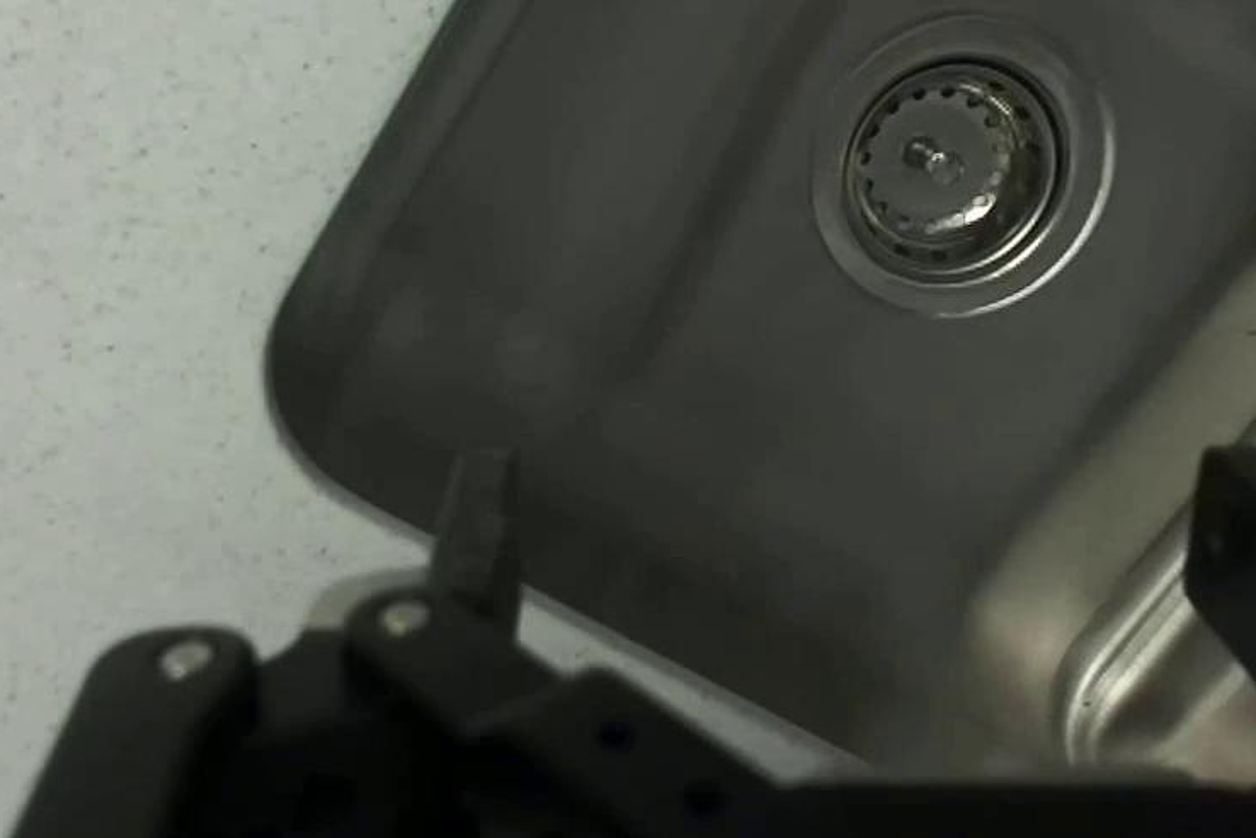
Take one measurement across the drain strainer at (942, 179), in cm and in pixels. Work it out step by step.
Real size ≈ 11.1 cm
Edge pixels: (840, 265), (1074, 70)
Size in pixels = √((1074 - 840)² + (265 - 70)²) = 305 px
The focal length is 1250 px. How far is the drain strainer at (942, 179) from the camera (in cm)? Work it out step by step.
Distance from the camera = focal length × real size / size in pixels = 1250 × 11.1 / 305 = 45.5 cm
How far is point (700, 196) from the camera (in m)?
0.441
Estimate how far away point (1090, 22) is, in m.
0.430
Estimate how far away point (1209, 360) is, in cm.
50.1
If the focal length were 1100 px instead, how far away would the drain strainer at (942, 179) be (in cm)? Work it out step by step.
Distance from the camera = focal length × real size / size in pixels = 1100 × 11.1 / 305 = 40.0 cm
